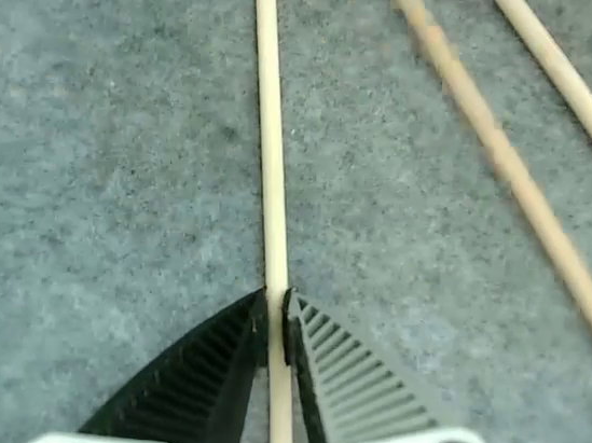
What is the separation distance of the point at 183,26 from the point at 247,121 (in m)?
0.031

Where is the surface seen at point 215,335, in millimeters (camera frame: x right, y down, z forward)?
(-18, 25, 107)

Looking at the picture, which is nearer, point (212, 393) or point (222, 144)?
point (212, 393)

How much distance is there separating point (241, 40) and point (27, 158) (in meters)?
0.064

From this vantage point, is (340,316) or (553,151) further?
(553,151)

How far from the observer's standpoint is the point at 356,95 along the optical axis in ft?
0.431

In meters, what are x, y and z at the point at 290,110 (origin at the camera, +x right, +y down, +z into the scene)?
(-0.001, -0.029, 0.130)

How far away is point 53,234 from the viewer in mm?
123

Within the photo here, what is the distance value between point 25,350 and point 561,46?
0.529 feet

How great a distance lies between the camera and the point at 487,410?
12.2cm

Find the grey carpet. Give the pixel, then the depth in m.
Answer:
[81, 136], 0.127 m

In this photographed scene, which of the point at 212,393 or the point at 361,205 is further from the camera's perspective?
the point at 361,205

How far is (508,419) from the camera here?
0.401 ft

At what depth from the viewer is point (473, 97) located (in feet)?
0.436

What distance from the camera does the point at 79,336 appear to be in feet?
0.394

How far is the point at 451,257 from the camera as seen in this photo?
0.127 m

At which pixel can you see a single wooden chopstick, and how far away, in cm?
[270, 136], 12.9 cm

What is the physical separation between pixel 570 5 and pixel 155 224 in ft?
0.420

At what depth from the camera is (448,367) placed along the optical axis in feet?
0.404
